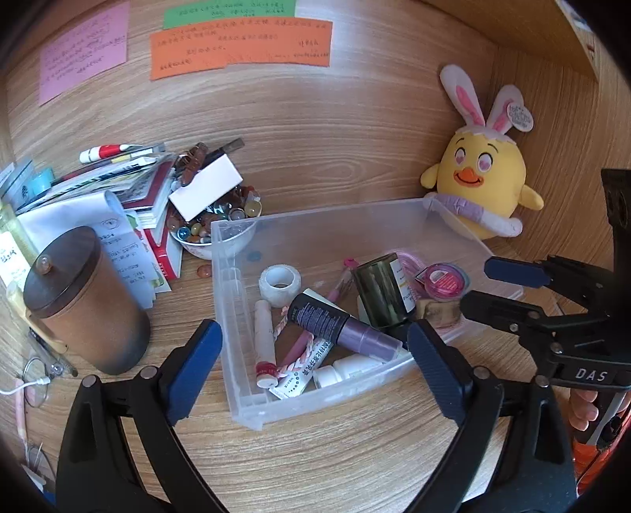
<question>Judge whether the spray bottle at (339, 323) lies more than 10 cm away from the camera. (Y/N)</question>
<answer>Y.</answer>
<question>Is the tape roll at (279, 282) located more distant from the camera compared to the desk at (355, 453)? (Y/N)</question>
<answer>Y.</answer>
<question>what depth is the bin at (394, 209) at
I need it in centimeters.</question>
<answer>26 cm.</answer>
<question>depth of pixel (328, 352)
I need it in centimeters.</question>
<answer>20 cm.</answer>
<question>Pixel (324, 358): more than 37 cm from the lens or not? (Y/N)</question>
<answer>N.</answer>
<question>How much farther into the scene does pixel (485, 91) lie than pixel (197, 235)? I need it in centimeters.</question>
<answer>6 cm.</answer>
